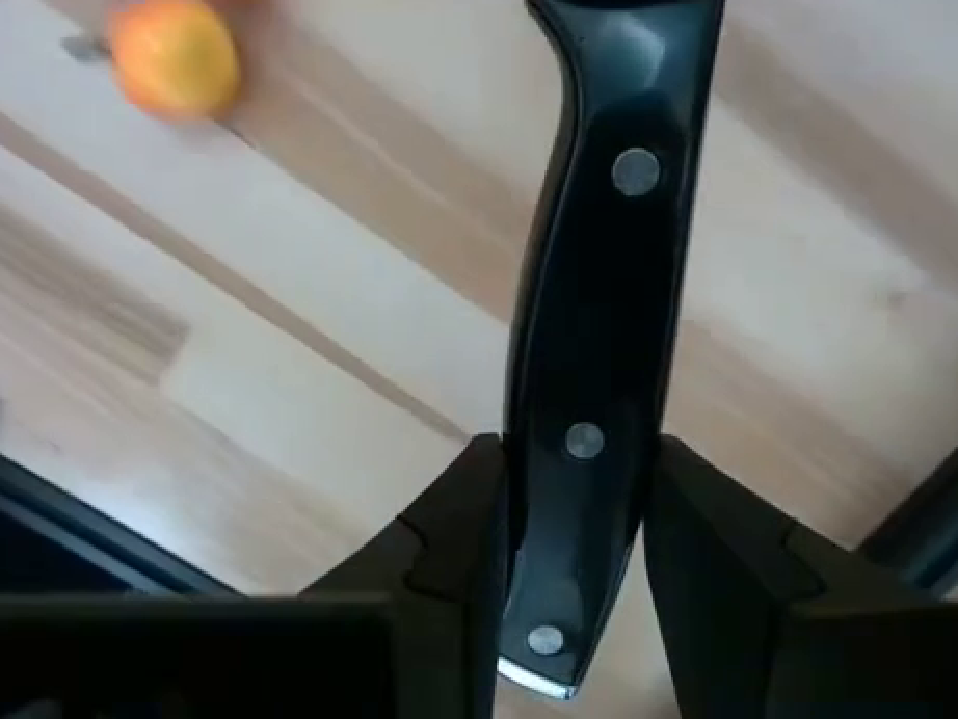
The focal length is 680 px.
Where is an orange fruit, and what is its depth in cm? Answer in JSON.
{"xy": [171, 42], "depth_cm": 17.1}
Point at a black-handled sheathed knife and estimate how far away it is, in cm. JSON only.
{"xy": [628, 23], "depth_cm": 7.5}
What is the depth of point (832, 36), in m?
0.189
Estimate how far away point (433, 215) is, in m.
0.206
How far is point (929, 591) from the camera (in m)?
0.221
